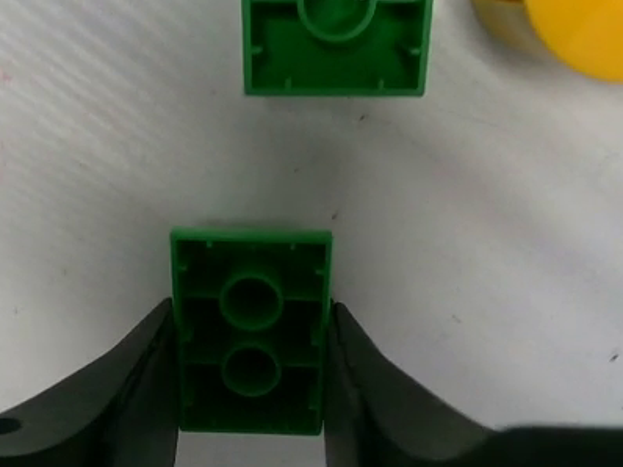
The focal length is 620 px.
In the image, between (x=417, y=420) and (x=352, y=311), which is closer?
(x=417, y=420)

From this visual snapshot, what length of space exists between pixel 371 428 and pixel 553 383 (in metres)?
0.103

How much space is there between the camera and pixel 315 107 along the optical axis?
0.131 meters

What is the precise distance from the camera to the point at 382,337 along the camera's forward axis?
15.5 cm

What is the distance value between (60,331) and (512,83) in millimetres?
121

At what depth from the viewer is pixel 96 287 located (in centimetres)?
14.6

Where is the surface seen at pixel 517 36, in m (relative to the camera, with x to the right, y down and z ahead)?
(0.038, -0.036, 0.116)

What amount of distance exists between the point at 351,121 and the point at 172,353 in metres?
0.062

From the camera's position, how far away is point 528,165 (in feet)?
0.454

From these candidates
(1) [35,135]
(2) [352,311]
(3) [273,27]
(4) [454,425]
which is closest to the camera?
(4) [454,425]

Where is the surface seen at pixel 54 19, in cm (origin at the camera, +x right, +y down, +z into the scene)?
(-5.2, -4.3, 12.2)

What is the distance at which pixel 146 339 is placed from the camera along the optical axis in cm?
11.0

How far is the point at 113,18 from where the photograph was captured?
0.122m

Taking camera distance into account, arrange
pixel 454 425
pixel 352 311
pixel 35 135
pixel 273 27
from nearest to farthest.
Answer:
pixel 454 425 < pixel 273 27 < pixel 35 135 < pixel 352 311

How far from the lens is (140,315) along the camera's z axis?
0.150 metres

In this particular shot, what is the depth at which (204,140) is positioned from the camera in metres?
0.133

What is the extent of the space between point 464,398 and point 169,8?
119 mm

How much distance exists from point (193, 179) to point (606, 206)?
9.4cm

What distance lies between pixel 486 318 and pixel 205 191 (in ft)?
0.247

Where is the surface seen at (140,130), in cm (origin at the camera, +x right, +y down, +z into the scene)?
(-3.7, -2.2, 13.2)

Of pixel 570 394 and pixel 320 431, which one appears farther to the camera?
pixel 570 394

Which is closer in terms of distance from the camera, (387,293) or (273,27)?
(273,27)

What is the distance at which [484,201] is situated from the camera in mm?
141
